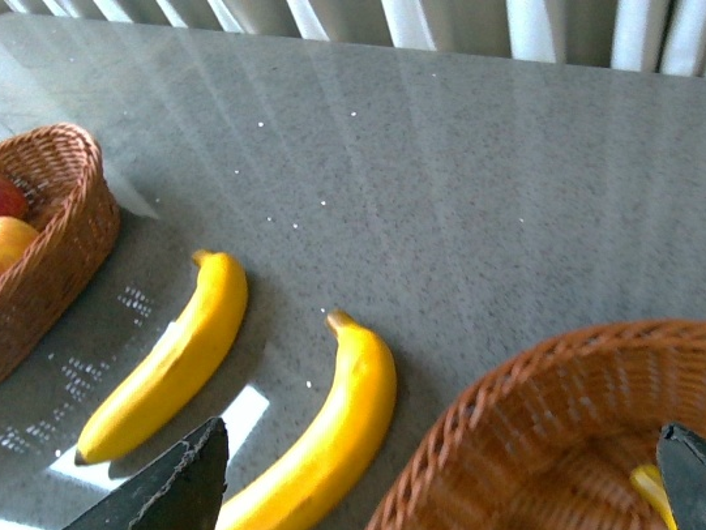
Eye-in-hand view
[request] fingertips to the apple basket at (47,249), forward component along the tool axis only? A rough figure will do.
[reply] about 30 centimeters
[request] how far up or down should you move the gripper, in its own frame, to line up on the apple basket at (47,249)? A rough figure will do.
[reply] 9 centimeters down
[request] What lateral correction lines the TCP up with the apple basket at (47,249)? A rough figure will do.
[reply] 29 centimeters left
